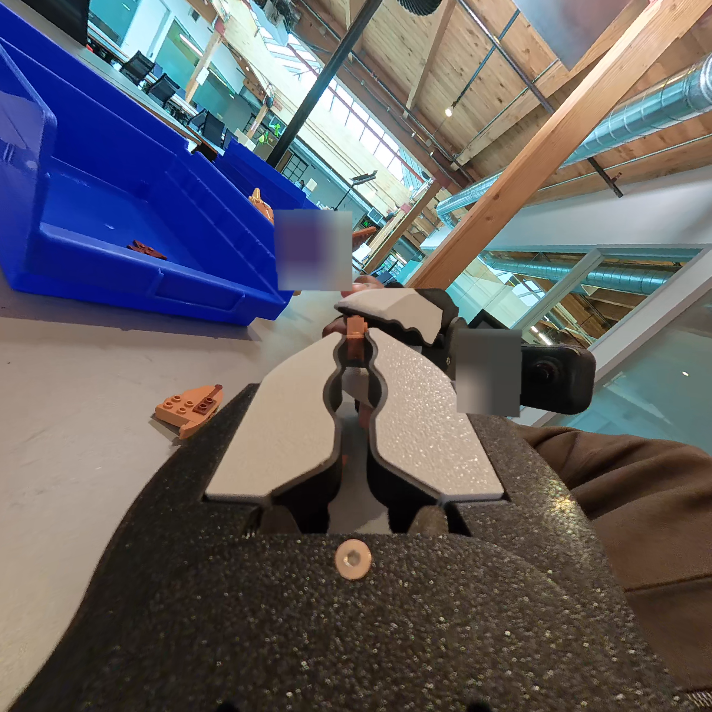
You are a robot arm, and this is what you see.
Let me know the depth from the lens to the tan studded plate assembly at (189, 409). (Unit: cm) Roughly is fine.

18 centimeters.

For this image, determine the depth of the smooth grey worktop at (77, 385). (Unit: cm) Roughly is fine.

16 centimeters.

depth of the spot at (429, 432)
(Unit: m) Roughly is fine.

0.08 meters.

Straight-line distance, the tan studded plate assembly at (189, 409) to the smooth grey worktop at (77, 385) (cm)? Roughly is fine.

5 centimeters.

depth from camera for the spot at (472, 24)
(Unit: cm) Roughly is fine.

313 centimeters.

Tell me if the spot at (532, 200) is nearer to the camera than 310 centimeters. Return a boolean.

False

